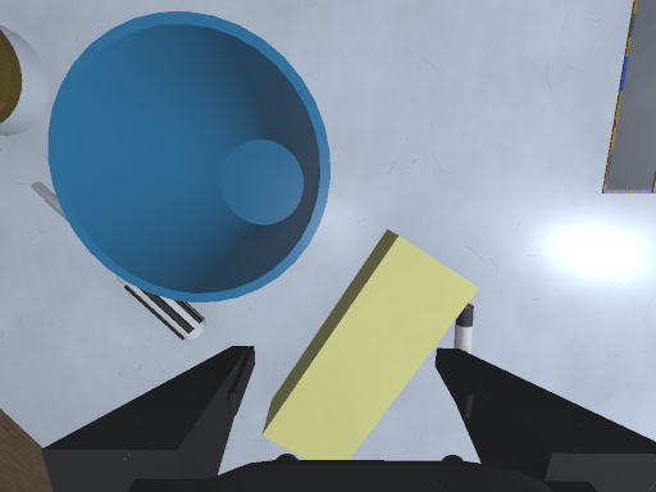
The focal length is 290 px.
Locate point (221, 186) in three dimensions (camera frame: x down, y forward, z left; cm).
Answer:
(-3.6, 17.5, 6.5)

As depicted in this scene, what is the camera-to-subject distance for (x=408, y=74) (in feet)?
0.55

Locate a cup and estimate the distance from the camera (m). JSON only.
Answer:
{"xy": [188, 156], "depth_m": 0.140}

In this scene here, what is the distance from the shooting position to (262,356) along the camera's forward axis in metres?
0.20

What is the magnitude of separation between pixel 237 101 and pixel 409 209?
0.376 ft

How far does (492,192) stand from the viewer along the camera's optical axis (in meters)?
0.18

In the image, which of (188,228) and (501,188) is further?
(501,188)

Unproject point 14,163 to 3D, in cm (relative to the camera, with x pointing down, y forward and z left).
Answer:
(-5.1, 17.6, 19.2)

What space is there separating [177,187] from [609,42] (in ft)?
0.83

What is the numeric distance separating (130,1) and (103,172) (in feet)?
0.44

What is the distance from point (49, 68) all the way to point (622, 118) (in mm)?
337

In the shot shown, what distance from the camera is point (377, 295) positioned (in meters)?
0.16

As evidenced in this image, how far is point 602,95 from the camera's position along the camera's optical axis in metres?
0.17

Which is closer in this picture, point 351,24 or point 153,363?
point 351,24

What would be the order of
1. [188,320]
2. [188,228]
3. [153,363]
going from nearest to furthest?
1. [188,228]
2. [188,320]
3. [153,363]

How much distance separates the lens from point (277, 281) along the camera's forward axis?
190 millimetres

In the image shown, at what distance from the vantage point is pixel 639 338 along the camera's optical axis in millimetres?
198

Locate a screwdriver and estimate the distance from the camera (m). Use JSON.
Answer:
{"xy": [164, 309], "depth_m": 0.175}

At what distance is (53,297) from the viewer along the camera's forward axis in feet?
0.63

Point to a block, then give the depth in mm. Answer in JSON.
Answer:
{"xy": [367, 351], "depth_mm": 166}

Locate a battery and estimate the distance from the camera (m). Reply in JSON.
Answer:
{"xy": [464, 329], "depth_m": 0.185}
